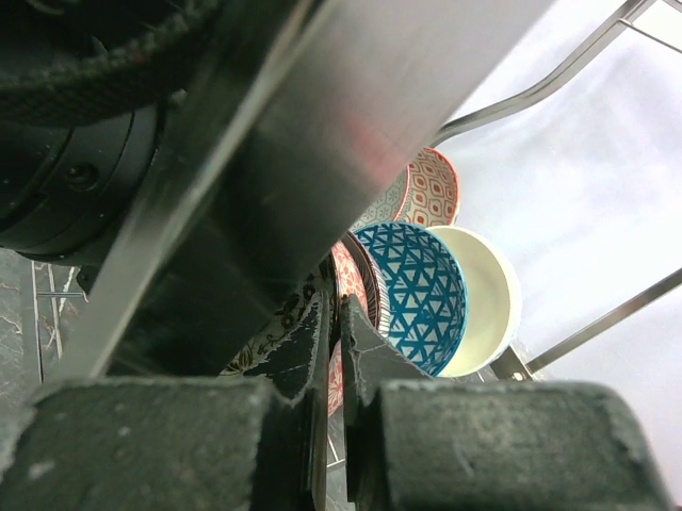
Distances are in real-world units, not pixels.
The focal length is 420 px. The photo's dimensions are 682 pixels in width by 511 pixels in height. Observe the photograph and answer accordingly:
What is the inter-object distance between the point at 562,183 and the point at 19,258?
0.490 meters

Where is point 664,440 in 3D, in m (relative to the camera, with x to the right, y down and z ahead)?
(0.376, 0.213, 0.479)

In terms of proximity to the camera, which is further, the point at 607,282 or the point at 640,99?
the point at 607,282

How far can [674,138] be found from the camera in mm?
403

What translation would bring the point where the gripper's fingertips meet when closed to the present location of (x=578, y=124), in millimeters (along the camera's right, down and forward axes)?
(251, -157, 284)

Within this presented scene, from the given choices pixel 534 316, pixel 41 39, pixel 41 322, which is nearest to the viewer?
pixel 41 39

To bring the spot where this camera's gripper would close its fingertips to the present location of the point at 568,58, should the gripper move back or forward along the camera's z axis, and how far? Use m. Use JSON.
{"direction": "forward", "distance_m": 0.242}

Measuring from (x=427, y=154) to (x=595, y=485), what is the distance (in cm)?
37.4

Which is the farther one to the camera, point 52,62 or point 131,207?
point 131,207

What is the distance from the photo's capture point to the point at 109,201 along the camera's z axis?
3.76 inches

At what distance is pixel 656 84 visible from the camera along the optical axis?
399 millimetres

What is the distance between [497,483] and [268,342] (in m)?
0.144

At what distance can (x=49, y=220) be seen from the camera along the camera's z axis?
89mm

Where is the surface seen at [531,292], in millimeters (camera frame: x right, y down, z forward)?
(229, 43, 499)

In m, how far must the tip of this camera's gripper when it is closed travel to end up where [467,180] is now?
0.397

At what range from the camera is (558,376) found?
0.513 metres

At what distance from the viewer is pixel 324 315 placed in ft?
0.385

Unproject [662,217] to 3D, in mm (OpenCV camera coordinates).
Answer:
(330, -40, 423)

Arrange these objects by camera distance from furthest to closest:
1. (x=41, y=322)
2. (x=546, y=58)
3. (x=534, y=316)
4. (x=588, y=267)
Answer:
(x=534, y=316) > (x=588, y=267) > (x=546, y=58) > (x=41, y=322)

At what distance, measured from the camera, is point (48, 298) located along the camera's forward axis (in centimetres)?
24.4

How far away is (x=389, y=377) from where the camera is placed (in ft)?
0.253

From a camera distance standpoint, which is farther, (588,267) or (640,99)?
(588,267)

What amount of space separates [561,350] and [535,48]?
34.8 centimetres

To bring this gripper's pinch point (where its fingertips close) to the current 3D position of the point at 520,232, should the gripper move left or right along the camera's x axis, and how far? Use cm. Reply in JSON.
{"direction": "right", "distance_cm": 21.3}

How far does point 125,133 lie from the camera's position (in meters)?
0.094

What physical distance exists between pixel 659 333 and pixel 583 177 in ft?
0.630

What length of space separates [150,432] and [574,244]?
0.515 metres
